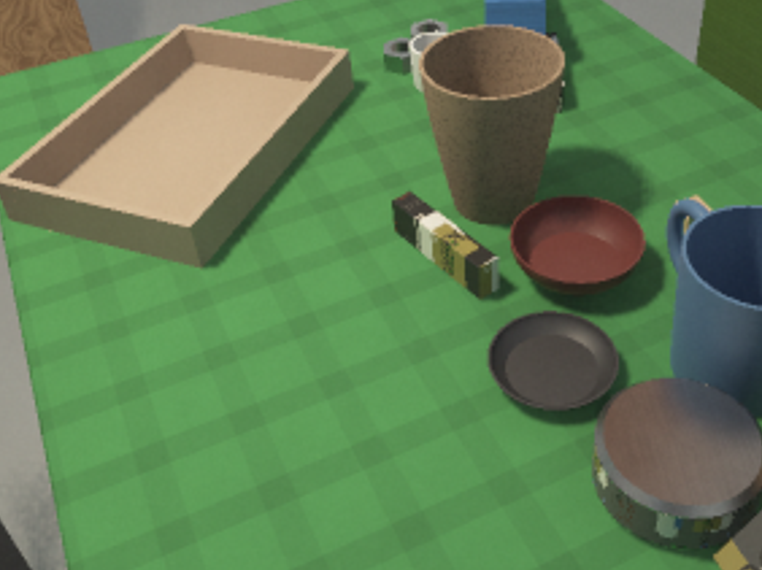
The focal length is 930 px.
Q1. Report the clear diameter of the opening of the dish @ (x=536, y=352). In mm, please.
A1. about 72 mm

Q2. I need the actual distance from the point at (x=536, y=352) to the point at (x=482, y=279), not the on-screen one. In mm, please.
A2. about 60 mm

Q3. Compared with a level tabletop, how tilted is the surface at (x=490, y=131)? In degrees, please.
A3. about 82 degrees

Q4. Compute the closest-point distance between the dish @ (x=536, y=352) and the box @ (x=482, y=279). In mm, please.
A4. about 36 mm

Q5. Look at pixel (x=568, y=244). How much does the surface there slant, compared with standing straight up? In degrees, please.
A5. about 88 degrees

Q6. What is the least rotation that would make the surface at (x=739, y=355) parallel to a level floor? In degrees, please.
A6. about 88 degrees

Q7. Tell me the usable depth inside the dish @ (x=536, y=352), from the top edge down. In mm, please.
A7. about 10 mm

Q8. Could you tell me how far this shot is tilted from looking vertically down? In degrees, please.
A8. about 47 degrees

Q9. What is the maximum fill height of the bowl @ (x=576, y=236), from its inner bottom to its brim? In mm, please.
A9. about 21 mm

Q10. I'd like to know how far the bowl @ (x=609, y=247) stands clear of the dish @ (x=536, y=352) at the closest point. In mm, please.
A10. about 13 mm

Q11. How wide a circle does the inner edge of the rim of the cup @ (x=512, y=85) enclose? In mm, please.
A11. about 88 mm

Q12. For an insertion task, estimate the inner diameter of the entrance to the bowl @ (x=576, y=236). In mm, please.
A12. about 81 mm

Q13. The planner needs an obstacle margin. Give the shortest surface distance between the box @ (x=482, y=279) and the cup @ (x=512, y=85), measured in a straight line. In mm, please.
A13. about 24 mm

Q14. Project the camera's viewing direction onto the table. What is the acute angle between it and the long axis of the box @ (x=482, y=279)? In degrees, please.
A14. about 31 degrees

